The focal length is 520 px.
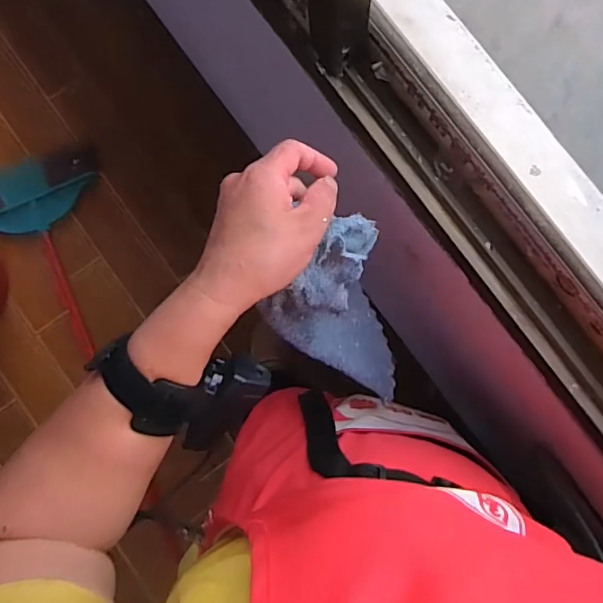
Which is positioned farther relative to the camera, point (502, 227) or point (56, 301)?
point (56, 301)

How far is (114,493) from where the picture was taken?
324 mm

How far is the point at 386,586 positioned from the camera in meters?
0.211

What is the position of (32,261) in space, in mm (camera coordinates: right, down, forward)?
(-674, -105, 1385)

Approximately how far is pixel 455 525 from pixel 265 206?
0.197 metres

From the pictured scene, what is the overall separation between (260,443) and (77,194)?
1.051 meters

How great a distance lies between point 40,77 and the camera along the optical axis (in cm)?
139.7

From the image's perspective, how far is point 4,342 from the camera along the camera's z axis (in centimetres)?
139.9

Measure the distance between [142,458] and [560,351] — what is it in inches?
12.07

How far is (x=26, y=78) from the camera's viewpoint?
4.633ft

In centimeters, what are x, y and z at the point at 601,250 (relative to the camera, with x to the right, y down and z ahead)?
(25.5, -4.3, 41.5)

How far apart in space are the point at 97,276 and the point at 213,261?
1156mm

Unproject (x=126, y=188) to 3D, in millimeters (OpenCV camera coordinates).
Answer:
(-462, -307, 1426)

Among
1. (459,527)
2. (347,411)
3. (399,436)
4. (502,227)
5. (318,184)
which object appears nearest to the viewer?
(459,527)

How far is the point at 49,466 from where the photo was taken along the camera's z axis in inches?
12.24

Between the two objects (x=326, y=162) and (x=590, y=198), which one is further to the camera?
(x=590, y=198)

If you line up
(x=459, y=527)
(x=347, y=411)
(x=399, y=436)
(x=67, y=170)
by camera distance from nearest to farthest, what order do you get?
(x=459, y=527)
(x=399, y=436)
(x=347, y=411)
(x=67, y=170)

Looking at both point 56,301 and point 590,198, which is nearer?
point 590,198

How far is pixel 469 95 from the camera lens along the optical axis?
0.423m

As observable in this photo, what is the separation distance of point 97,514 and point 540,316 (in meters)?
0.330

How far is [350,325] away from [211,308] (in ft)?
0.758

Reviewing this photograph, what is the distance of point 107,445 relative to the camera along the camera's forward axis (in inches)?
12.44

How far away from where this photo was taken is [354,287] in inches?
20.05
